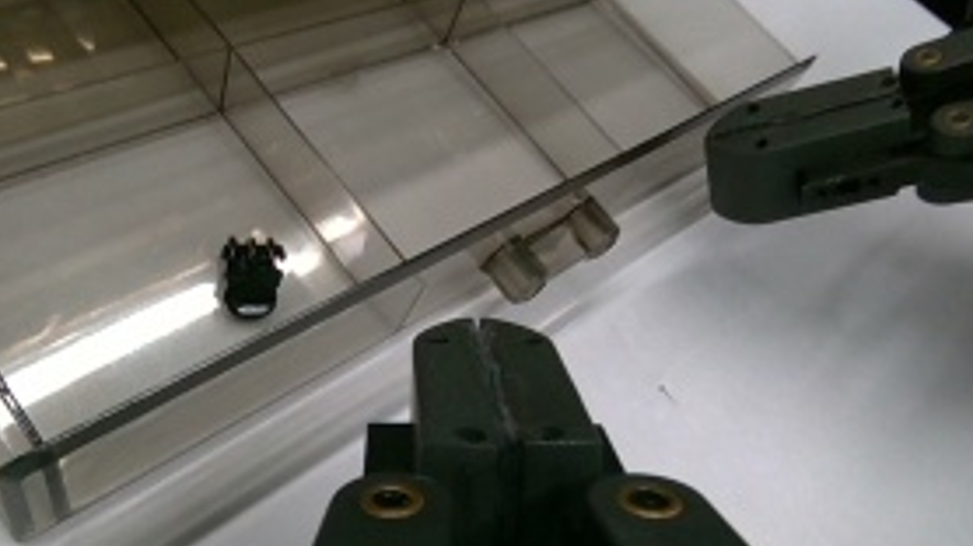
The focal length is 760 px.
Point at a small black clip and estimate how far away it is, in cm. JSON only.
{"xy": [250, 292], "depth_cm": 14.5}
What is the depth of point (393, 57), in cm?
20.4
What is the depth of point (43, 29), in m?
0.17
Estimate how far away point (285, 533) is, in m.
0.13
